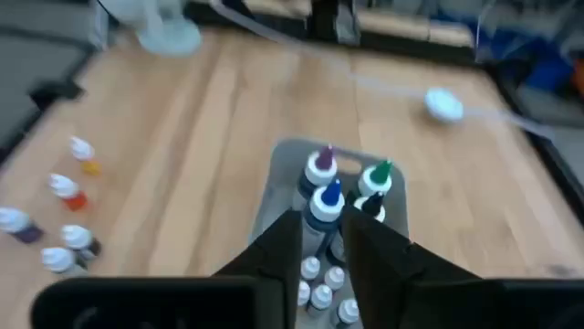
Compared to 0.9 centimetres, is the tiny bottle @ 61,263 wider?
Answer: Yep
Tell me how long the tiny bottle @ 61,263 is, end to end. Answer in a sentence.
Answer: The length of the tiny bottle @ 61,263 is about 4.0 centimetres.
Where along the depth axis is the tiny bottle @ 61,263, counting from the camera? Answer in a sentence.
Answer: The tiny bottle @ 61,263 has a depth from the camera of 25.1 centimetres.
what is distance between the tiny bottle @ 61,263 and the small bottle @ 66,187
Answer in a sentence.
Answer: The estimated distance from the small bottle @ 66,187 to the tiny bottle @ 61,263 is 7.6 centimetres.
